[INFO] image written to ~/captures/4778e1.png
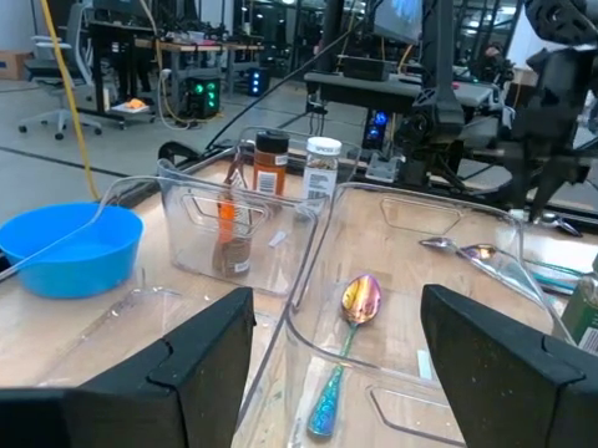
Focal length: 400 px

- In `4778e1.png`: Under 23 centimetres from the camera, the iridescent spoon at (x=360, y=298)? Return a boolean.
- False
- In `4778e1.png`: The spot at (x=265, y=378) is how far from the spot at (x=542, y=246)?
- 46.9 centimetres.
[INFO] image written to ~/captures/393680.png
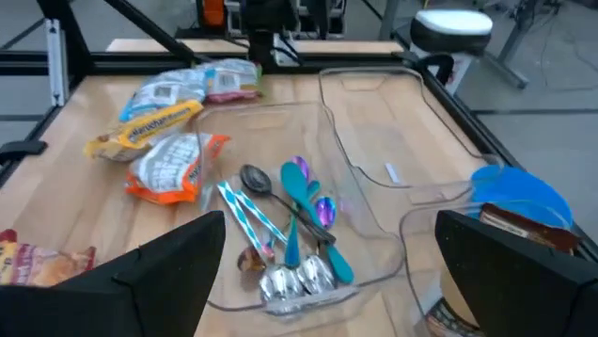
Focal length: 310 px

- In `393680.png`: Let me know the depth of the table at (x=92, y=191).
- 41.5 centimetres.
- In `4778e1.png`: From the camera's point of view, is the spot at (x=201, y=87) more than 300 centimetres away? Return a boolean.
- True
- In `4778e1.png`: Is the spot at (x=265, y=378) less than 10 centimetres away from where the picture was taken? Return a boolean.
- False
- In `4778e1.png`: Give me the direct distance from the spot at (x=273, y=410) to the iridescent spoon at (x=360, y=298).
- 15.7 centimetres.
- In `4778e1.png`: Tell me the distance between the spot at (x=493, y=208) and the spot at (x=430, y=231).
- 12.8 centimetres.
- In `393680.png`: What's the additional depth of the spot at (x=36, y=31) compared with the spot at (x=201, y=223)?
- 243.3 centimetres.
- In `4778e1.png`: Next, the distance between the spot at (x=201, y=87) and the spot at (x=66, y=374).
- 388.7 centimetres.
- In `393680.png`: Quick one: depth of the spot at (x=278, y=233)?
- 36.3 centimetres.
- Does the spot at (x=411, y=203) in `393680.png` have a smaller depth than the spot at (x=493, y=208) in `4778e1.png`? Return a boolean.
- True
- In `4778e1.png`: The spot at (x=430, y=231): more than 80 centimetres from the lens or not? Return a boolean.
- False
